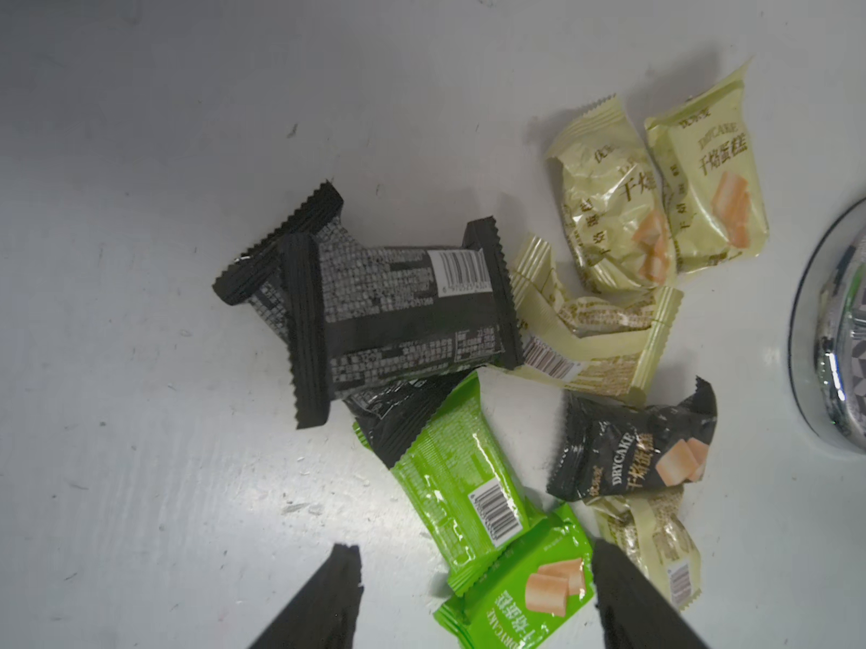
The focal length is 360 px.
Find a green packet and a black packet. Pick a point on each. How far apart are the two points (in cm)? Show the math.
Green packet: pixel (533, 589), depth ≈ 18.2 cm
Black packet: pixel (628, 449), depth ≈ 17.5 cm
Gap across the image ≈ 8.0 cm
Depth gap = 18.2 - 17.5 = 0.7 cm
Distance = √(gap across the image² + depth gap²) = √(8.0² + 0.7²) = 8.0 cm
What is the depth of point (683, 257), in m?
0.183
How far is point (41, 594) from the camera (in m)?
0.141
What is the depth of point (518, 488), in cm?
18.7
